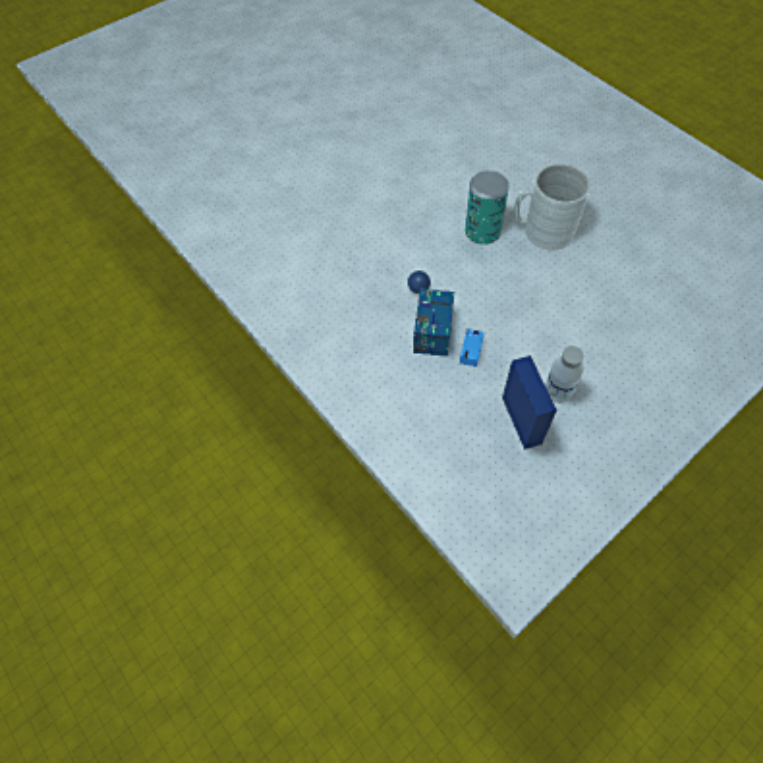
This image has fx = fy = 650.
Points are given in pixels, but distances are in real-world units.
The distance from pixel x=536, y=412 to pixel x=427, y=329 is 226 mm.
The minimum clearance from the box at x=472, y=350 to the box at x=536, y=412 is 65 mm.
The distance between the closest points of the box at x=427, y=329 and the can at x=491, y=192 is 157 mm.
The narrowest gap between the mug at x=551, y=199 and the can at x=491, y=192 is 16 mm.
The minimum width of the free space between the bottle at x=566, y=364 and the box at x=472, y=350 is 109 mm.
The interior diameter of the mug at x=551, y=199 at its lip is 85 mm.
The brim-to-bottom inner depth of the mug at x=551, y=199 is 114 mm.
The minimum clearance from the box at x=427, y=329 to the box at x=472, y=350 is 21 mm.
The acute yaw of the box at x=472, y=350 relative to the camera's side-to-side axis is 75°.
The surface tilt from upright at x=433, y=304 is 90°.
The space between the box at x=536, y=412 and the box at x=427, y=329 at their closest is 111 mm.
